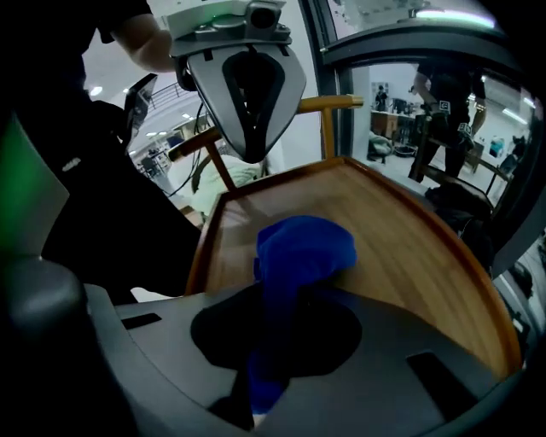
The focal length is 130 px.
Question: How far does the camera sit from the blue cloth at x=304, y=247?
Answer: 10.6 cm

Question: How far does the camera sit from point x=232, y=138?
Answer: 7.2 cm

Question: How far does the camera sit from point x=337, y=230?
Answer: 11.3 cm

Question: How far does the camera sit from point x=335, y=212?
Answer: 16.3 cm

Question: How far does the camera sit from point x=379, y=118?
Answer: 208.0 cm

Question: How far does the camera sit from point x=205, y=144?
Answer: 20.3 cm

